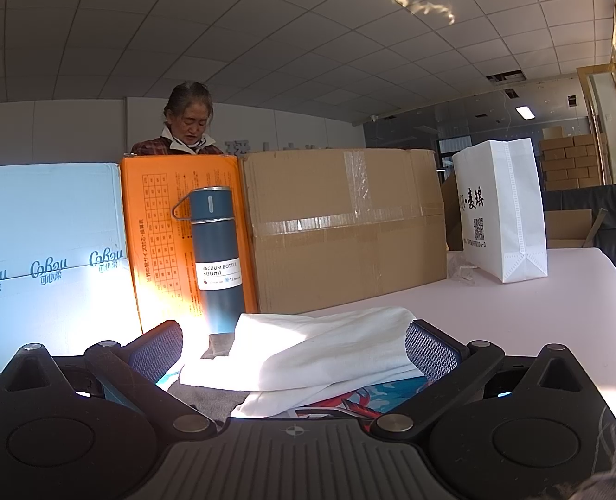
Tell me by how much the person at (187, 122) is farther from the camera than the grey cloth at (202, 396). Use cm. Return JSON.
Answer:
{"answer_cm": 91.1}
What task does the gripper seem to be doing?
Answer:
It seems to be reaching for a white cloth on a table.
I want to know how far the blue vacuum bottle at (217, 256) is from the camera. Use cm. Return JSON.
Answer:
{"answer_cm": 45.9}
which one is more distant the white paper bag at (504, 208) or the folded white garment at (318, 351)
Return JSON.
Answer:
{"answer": "white paper bag"}
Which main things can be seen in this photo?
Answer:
Several boxes, a blue bottle, a white cloth, a white bag, a table and a person are in view.
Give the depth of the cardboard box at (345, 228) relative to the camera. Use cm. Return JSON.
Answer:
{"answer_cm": 59.3}
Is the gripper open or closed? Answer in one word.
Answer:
Open
